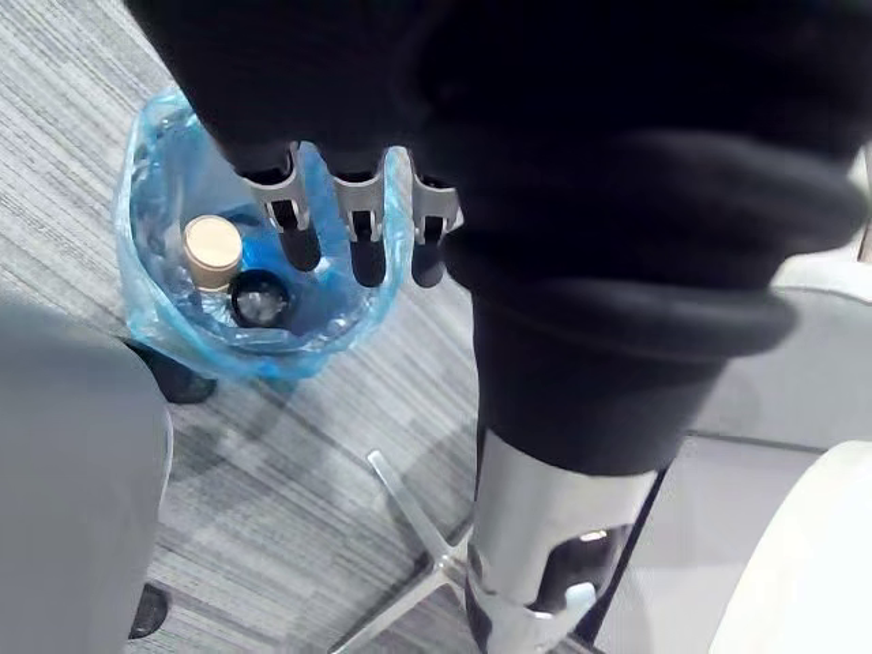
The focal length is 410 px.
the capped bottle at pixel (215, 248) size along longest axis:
9 cm
